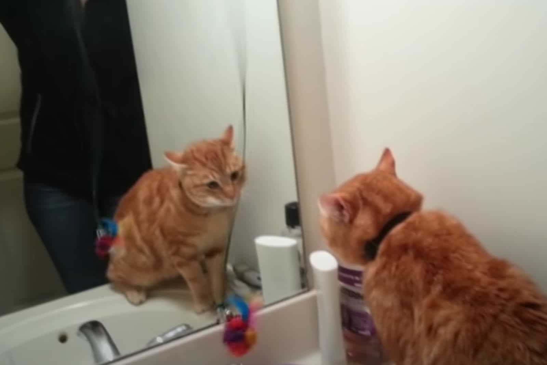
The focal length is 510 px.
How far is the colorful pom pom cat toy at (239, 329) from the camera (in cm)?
79.2
